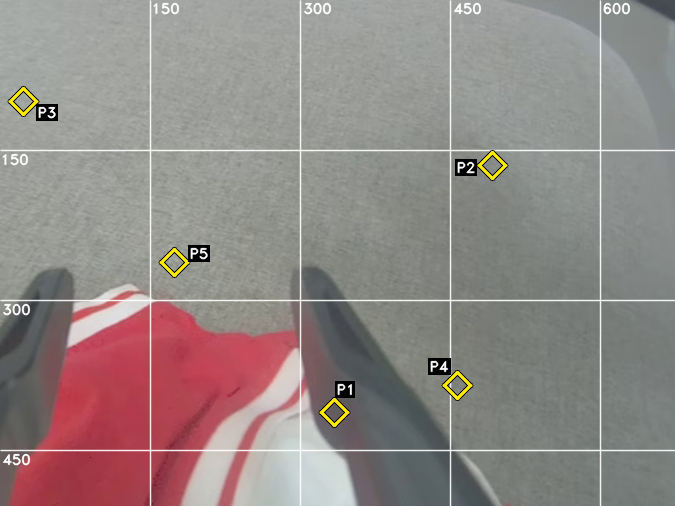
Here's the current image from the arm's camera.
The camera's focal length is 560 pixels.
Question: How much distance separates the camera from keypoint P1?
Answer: Around 8.7 centimeters.

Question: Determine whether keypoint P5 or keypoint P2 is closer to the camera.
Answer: Keypoint P5.

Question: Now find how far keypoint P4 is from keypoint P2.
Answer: Around 13.7 centimeters.

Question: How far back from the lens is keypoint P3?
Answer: Around 30.2 centimeters.

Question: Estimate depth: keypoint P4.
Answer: Around 24.0 centimeters.

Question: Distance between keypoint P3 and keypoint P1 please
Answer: Around 30.9 centimeters.

